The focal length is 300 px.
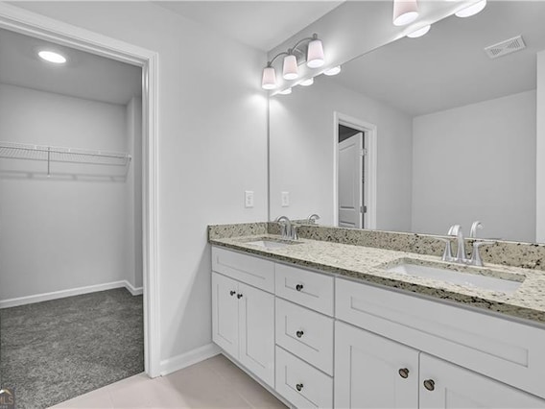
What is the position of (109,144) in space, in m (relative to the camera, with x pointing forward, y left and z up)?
(3.67, 2.05, 0.75)

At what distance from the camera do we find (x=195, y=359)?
2064 mm

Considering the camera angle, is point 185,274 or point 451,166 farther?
point 185,274

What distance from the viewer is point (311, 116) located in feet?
7.40

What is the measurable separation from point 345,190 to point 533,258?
101 cm

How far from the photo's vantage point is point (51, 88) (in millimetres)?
3146

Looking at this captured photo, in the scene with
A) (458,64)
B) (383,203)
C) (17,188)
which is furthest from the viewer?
(17,188)

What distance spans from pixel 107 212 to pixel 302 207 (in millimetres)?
2664

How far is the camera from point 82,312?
9.57 ft

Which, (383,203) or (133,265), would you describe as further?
(133,265)

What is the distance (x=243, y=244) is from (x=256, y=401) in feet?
2.92

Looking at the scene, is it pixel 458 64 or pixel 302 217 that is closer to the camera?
pixel 458 64

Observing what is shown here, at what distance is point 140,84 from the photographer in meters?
3.12

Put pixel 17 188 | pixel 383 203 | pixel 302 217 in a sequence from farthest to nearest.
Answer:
pixel 17 188, pixel 302 217, pixel 383 203

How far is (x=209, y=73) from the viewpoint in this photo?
2141 millimetres

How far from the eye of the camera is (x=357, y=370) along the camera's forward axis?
3.92 feet

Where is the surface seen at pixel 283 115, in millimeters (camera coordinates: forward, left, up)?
(2405, -86, 716)

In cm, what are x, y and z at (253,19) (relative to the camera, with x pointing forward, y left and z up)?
(206, 13, 128)

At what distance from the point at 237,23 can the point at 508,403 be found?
2.39m

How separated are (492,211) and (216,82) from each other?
186cm

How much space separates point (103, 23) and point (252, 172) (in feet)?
4.38

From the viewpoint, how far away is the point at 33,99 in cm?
315

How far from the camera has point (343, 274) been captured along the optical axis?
124cm
